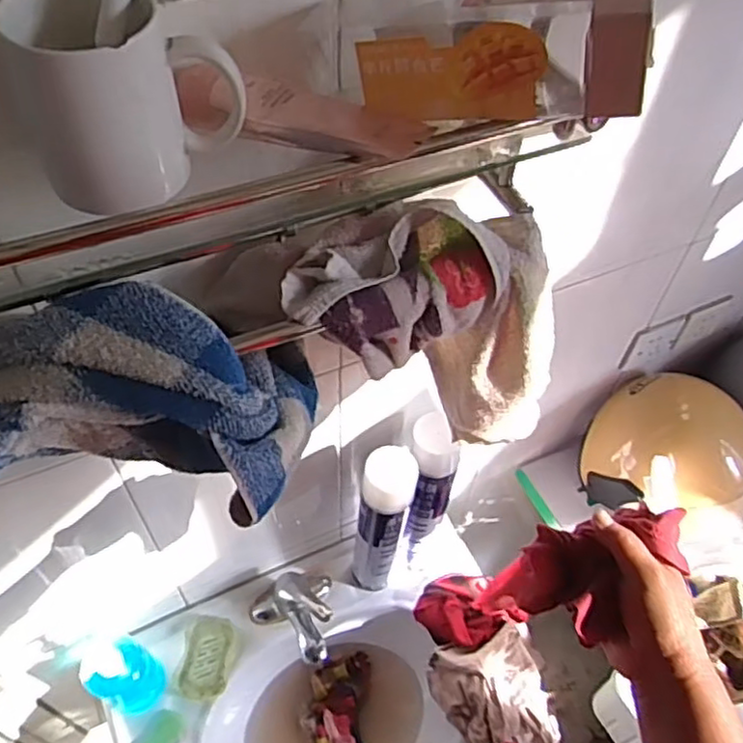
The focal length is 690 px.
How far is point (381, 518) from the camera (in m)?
0.876
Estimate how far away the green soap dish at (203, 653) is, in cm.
97.0
